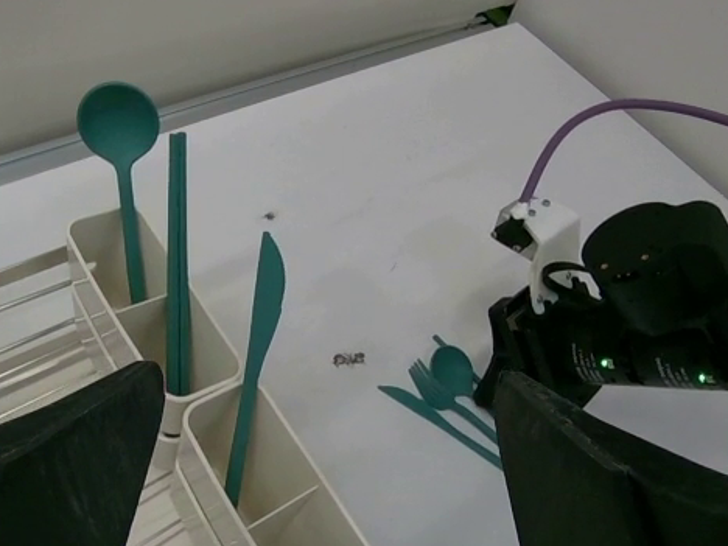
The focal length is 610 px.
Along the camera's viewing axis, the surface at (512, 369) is 45 centimeters out.
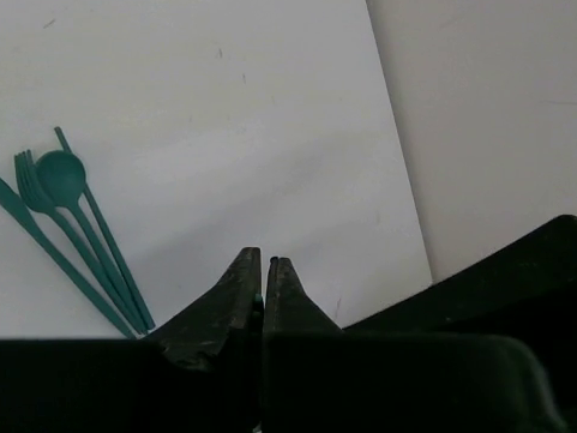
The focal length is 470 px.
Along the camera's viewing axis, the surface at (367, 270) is 64 centimeters out.
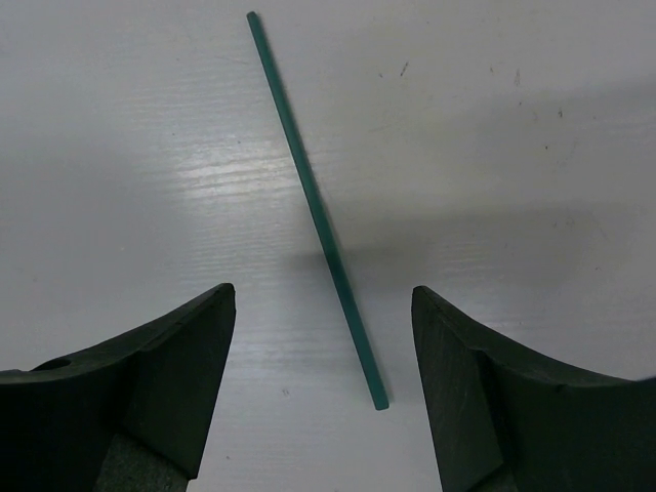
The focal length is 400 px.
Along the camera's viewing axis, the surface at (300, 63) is 17 centimeters out.
